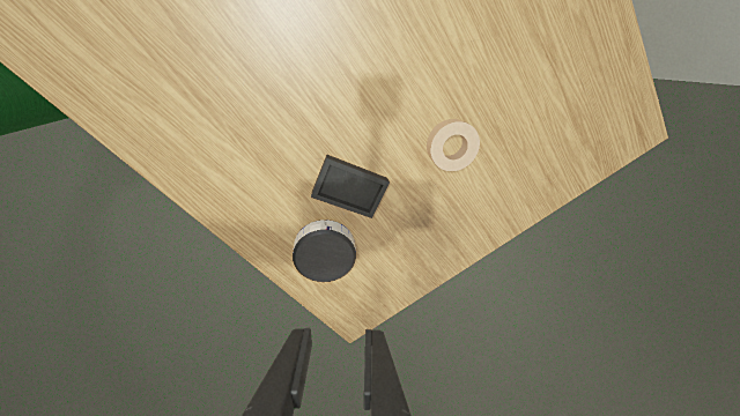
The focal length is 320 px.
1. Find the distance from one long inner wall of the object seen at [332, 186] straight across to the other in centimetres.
4
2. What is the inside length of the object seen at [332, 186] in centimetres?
7
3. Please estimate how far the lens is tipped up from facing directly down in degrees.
27
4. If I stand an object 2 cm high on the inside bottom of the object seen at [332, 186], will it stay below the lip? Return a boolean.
False
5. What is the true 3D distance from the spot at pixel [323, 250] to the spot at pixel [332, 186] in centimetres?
8
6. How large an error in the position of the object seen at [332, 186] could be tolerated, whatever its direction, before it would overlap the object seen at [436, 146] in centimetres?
6
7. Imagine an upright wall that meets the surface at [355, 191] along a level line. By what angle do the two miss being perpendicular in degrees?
0
